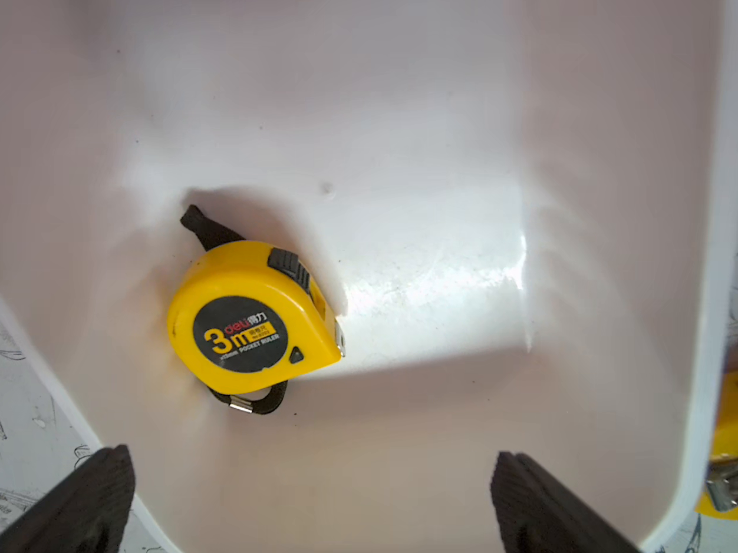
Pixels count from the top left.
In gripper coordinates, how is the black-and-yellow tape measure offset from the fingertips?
Travel 0.9 inches left, 0.1 inches up and 2.1 inches forward.

